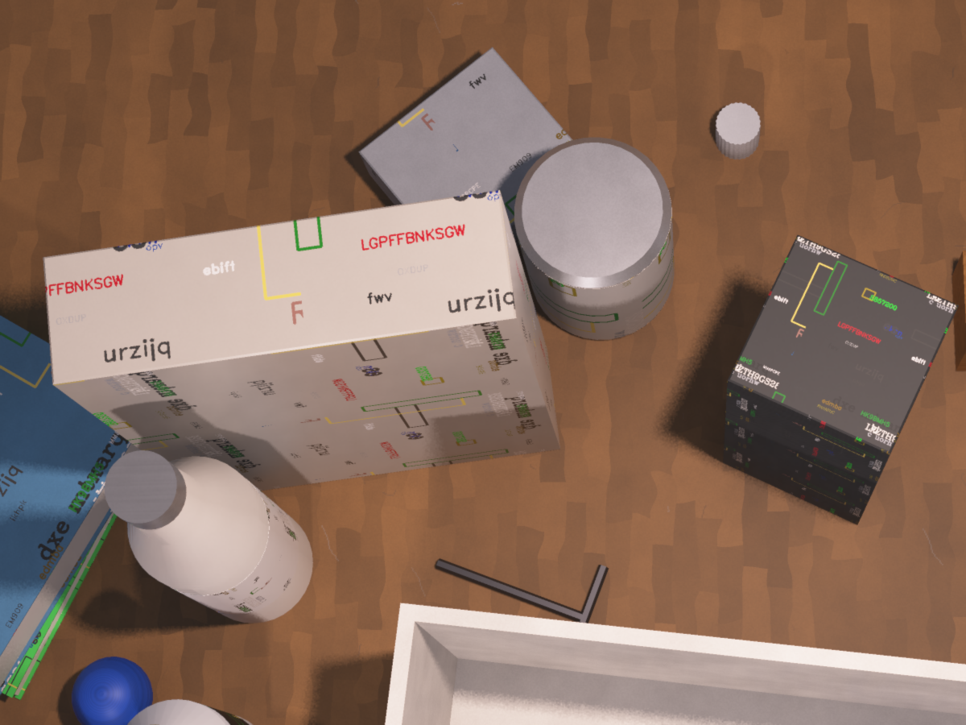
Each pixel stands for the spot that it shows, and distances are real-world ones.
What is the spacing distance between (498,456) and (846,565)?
0.182 metres

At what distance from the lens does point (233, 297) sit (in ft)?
2.781

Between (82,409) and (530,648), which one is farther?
(82,409)

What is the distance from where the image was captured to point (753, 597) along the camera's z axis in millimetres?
1071

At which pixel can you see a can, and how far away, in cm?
(596, 237), 100.6 cm

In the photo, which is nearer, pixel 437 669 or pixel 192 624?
pixel 437 669

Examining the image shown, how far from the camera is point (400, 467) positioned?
3.586 ft

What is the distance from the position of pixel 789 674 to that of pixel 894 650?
0.128 m

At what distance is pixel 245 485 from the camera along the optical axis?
3.162 feet

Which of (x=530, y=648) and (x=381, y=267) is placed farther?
(x=530, y=648)

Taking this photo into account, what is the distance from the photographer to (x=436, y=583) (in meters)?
1.088

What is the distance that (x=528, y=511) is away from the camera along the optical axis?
1.092 m

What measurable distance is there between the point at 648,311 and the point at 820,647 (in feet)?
0.611

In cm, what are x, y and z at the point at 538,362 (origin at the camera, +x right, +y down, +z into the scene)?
(2.5, 0.0, 97.7)

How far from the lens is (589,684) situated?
41.98 inches

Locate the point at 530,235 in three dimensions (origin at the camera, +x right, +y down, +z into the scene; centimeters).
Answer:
(2.2, -5.9, 101.0)

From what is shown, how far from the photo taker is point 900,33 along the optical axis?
1.130m

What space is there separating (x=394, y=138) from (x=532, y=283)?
0.106 m

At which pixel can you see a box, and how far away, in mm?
[830,377], 898 mm
